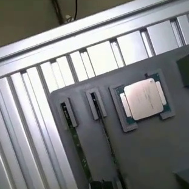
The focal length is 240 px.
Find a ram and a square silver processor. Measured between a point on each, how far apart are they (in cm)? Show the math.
Ram: pixel (107, 139), depth ≈ 28.8 cm
Square silver processor: pixel (144, 99), depth ≈ 27.6 cm
Offset across the image ≈ 6.2 cm
Depth offset = 28.8 - 27.6 = 1.2 cm
Distance = √(offset across the image² + depth offset²) = √(6.2² + 1.2²) = 6.3 cm
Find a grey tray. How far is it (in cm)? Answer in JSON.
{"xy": [155, 155], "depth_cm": 29.1}
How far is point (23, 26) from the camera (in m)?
1.099
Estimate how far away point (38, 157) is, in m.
0.300
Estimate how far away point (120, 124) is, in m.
0.291
